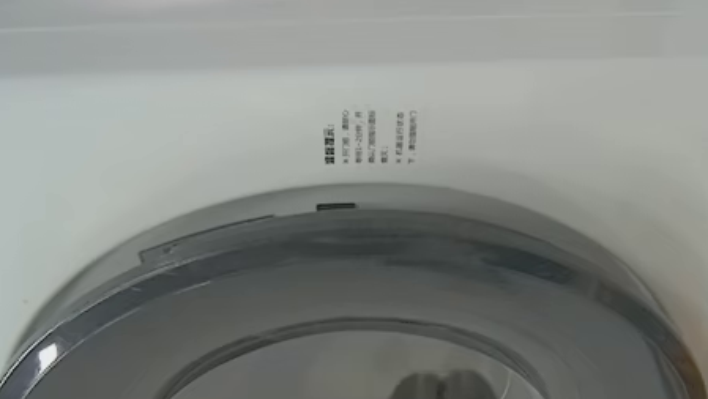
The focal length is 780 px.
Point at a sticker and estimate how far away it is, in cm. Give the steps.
Location: (376, 136)
Edge pixels: (322, 135), (420, 135)
Size in pixels = 420 - 322 = 98 px
Actual size ~ 4.9 cm
Distance from the camera = focal length * actual size / size in pixels = 780 * 4.9 / 98 = 39.0 cm
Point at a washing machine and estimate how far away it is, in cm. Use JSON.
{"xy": [130, 139], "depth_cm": 38.0}
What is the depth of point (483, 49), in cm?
38.9
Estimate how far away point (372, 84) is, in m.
0.378
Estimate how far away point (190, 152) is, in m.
0.389
